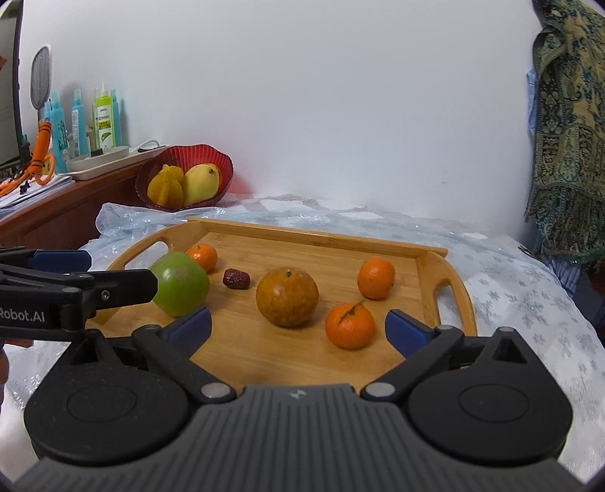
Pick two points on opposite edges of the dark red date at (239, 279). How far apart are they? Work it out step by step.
Actual size ≈ 2.9 cm
Opposite edges: (223, 276), (250, 282)
Size in the image = √((250 − 223)² + (282 − 276)²) = 28 px
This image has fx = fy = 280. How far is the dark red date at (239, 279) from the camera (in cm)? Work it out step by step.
Distance from the camera = focal length × actual size / size in the image = 280 × 2.9 / 28 = 29.0 cm
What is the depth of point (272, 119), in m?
0.618
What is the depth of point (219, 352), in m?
0.213
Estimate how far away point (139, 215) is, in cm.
44.4
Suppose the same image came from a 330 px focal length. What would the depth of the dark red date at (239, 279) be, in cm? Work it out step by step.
Distance from the camera = focal length × actual size / size in the image = 330 × 2.9 / 28 = 34.2 cm
